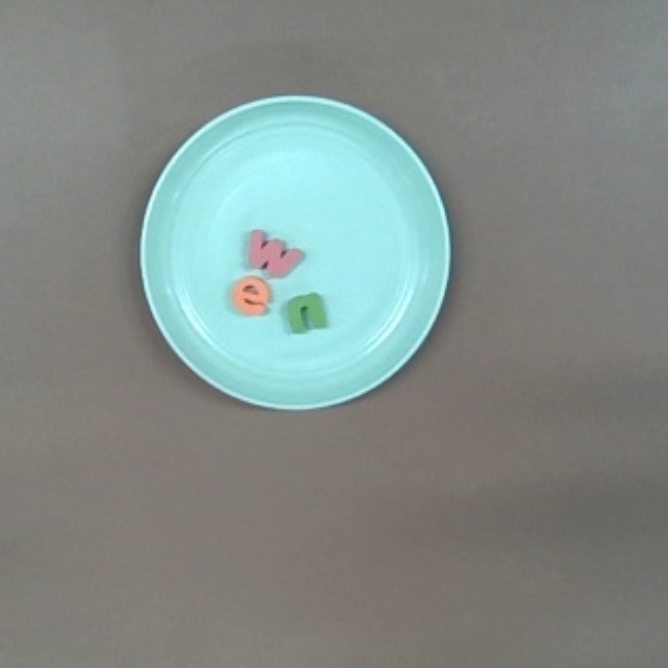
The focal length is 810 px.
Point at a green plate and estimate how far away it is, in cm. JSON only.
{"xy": [341, 180], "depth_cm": 52.2}
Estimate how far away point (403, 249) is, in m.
0.532
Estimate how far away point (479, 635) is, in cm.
61.2
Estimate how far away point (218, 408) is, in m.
0.570
